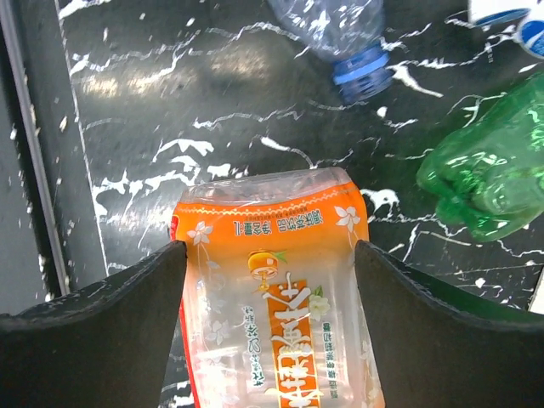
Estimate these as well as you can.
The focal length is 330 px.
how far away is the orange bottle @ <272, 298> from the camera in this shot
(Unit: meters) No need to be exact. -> 0.14 m
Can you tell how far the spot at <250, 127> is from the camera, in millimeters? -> 215 mm
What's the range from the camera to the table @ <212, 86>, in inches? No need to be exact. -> 8 in
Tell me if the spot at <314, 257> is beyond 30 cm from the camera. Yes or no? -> no
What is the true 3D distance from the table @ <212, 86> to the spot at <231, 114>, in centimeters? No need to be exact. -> 2 cm
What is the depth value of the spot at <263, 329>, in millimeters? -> 144 mm
